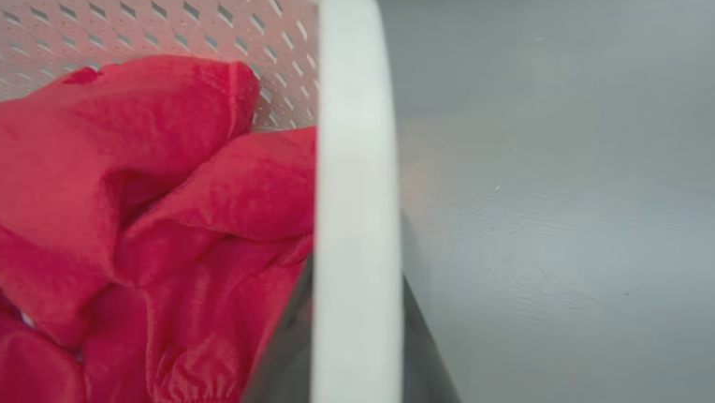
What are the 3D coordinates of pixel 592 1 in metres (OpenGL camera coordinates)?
(0.137, 0.116, -0.278)

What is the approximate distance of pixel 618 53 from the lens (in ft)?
0.925

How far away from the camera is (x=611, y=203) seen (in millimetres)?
266

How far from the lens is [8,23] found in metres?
0.208

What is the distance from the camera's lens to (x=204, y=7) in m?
0.194

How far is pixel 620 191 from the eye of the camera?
0.883 ft

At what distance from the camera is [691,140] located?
273mm

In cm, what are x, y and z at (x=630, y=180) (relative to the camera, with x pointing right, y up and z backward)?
(16.1, 1.3, -27.2)

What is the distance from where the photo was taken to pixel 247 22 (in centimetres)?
18.8

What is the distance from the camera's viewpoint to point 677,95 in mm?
278

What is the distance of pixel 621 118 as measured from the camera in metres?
0.277
